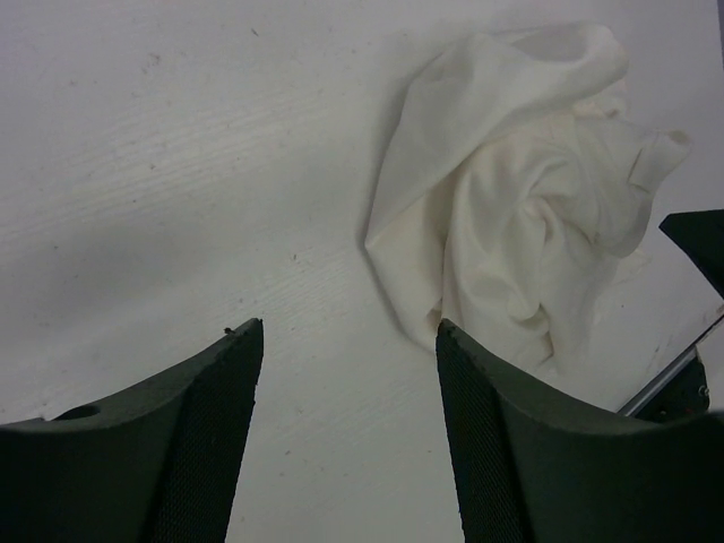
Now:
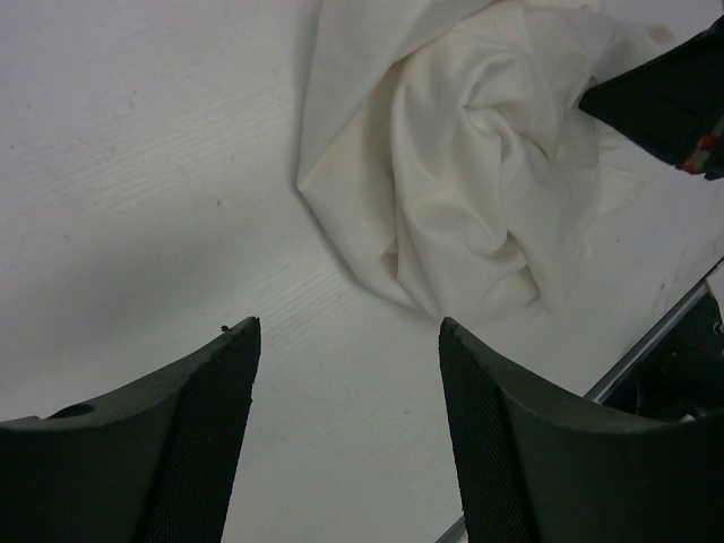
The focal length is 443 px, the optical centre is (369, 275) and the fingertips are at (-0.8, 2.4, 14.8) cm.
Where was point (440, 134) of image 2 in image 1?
[497, 217]
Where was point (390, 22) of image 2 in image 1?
[471, 125]
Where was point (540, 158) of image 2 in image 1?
[574, 241]
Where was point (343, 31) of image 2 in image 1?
[426, 123]
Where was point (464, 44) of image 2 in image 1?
[525, 144]
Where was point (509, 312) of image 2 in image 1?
[526, 367]
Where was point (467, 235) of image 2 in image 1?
[507, 305]
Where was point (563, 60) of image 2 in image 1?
[605, 164]
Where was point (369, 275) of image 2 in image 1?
[415, 329]
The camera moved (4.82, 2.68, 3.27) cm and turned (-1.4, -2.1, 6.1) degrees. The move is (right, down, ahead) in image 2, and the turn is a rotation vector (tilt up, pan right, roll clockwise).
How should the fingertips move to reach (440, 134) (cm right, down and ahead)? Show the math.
In image 1: (497, 217)
Lens distortion: small
Without the rotation = (497, 217) rotated by (1.4, 2.1, -6.1) degrees = (508, 191)
Shift in x = 508 - 440 = 68 px
Pixels from centre = 508 - 369 = 139 px
Depth = (focal length · move right - pixels from centre · move ahead) / shift = (443 · 4.82 - 139 · 3.27) / 68 = (2135.26 - 454.53) / 68 = 1680.73 / 68 = 24.7 cm
Right of the camera = (x - centre x) · depth / focal length = (440 - 369) · 24.7 / 443 = 4.0 cm
Down from the camera = (y - centre y) · depth / focal length = (134 - 275) · 24.7 / 443 = -7.9 cm
From the fingertips = (right, down, depth) - fingertips = (4.0, -7.9, 24.7) - (-0.8, 2.4, 14.8) = (4.8, -10.3, 9.9) cm
Between the fingers? no
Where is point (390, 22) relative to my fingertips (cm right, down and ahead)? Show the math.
In image 1: (471, 125)
Lens distortion: small
Without the rotation = (471, 125) rotated by (1.4, 2.1, -6.1) degrees = (472, 100)
Shift in x = 472 - 390 = 82 px
Pixels from centre = 472 - 369 = 103 px
Depth = (focal length · move right - pixels from centre · move ahead) / shift = (443 · 4.82 - 103 · 3.27) / 82 = (2135.26 - 336.81) / 82 = 1798.45 / 82 = 21.9 cm
Right of the camera = (x - centre x) · depth / focal length = (390 - 369) · 21.9 / 443 = 1.0 cm
Down from the camera = (y - centre y) · depth / focal length = (22 - 275) · 21.9 / 443 = -12.5 cm
From the fingertips = (right, down, depth) - fingertips = (1.0, -12.5, 21.9) - (-0.8, 2.4, 14.8) = (1.8, -14.9, 7.1) cm
Between the fingers? no
